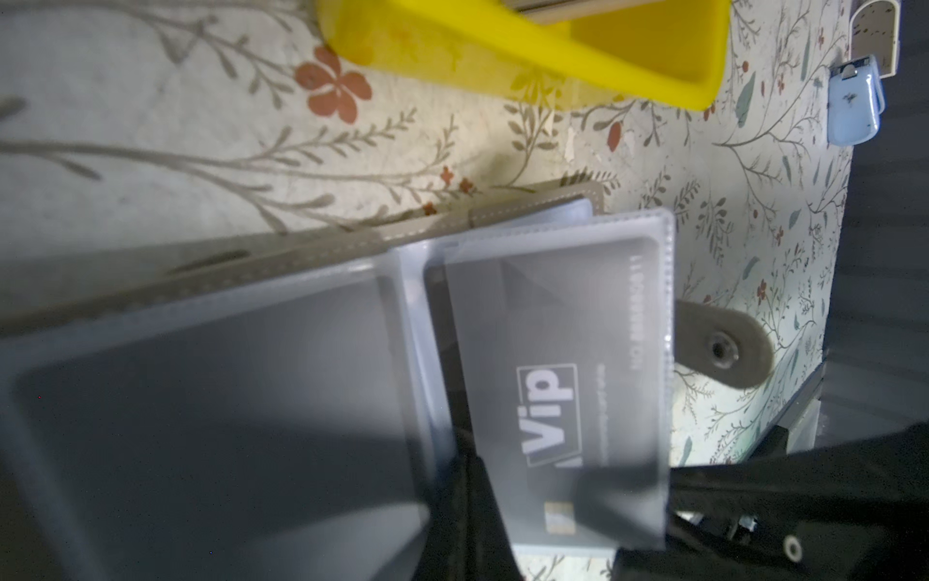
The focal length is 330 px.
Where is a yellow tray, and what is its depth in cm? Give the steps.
Position in the image: (663, 31)
Opposite edges: (341, 55), (725, 55)
Span in the image = 725 - 341 = 384 px
Physical span ~ 8.9 cm
Distance = focal length * physical span / span in the image = 330 * 8.9 / 384 = 7.6 cm
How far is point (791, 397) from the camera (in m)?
0.35
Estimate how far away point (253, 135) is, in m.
0.06
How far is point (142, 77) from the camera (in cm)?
5.4
